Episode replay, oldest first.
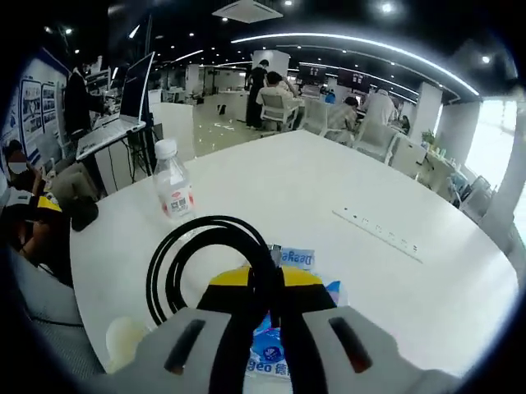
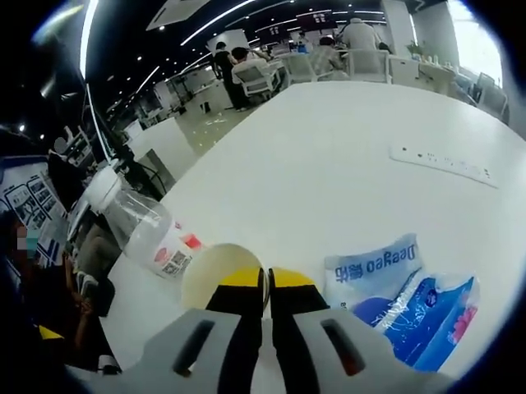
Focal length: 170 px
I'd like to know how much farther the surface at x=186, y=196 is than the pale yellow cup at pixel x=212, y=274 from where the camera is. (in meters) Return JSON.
{"answer_m": 0.22}
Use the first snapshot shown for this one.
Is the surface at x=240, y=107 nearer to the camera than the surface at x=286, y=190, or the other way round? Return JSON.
{"answer": "surface at x=286, y=190"}
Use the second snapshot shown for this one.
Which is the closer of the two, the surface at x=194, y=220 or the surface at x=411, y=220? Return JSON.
{"answer": "surface at x=411, y=220"}
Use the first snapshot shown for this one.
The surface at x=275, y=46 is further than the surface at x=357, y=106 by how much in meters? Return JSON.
{"answer_m": 1.71}
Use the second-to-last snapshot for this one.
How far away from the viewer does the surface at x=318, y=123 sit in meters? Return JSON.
{"answer_m": 2.25}
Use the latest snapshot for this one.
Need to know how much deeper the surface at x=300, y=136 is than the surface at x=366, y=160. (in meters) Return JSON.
{"answer_m": 0.11}
